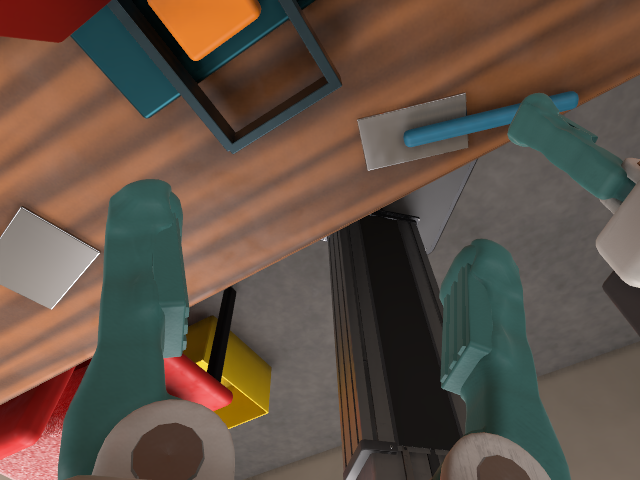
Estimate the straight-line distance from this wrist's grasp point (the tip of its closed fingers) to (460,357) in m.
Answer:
0.047

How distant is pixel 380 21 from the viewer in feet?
1.079

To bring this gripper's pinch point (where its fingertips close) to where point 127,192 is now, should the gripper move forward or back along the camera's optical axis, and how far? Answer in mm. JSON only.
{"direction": "back", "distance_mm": 22}

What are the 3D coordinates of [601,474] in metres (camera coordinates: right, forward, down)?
(1.050, 1.668, 0.875)

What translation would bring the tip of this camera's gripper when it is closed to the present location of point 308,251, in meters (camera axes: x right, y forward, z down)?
(-0.041, 1.451, 0.040)

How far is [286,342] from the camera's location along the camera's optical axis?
1.858 meters

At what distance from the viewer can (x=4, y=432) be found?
0.813 meters

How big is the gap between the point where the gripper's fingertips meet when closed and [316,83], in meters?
0.247

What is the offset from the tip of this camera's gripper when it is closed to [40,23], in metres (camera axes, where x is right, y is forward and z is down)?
(-0.155, 0.125, -0.121)

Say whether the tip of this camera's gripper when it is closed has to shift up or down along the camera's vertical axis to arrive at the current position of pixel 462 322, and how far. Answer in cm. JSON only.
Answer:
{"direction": "down", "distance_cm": 1.8}

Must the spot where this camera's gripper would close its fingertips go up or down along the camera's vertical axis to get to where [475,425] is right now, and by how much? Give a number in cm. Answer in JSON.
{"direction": "down", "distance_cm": 3.5}

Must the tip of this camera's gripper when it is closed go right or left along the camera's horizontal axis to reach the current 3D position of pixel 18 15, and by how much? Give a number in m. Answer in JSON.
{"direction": "left", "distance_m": 0.155}

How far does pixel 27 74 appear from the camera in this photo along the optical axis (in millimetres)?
345

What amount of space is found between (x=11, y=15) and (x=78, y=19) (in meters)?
0.046

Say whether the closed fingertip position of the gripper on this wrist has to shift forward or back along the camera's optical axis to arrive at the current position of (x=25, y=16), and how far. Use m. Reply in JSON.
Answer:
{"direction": "forward", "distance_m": 0.111}

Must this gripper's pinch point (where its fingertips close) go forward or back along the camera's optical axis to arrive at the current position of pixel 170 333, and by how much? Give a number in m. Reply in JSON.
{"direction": "back", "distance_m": 0.036}

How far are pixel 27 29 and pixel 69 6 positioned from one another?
0.026m

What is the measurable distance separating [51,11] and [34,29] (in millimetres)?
17

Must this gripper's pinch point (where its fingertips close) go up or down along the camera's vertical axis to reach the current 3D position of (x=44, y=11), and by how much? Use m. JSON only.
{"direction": "up", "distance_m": 0.123}

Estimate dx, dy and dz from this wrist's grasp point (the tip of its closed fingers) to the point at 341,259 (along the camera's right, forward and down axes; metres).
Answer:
(0.048, 0.879, 0.043)
